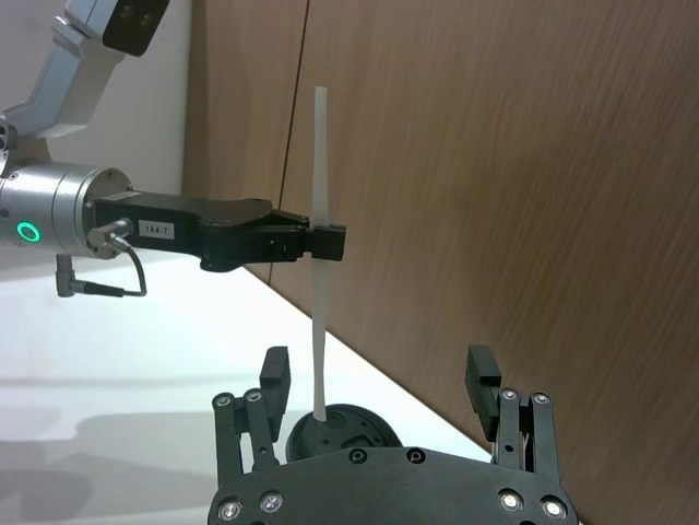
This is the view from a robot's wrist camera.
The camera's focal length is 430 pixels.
depth separation the spot at (223, 505) to the spot at (292, 73):
0.526 m
closest between the spot at (405, 139) and the spot at (511, 216):
The spot at (511, 216)
proximity winner the spot at (168, 182) vs the spot at (459, 388):
The spot at (459, 388)
lens-to-spot at (405, 435) distance:
0.483 m
